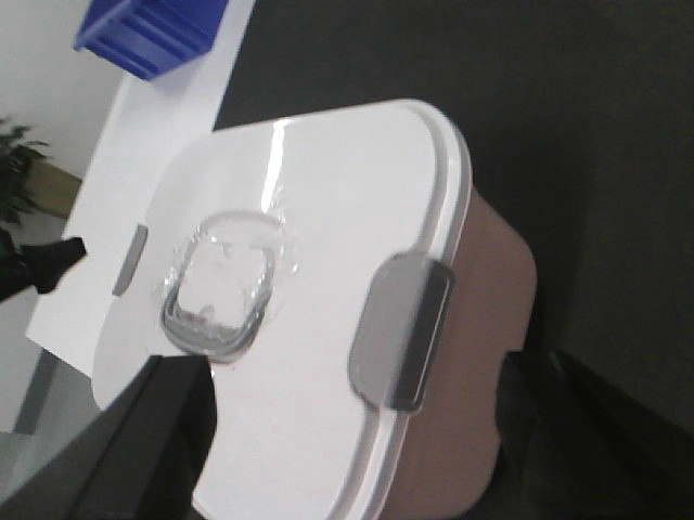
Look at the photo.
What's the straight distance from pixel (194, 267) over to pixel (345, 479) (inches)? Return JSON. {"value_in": 7.1}
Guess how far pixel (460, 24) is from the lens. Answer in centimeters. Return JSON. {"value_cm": 48.2}
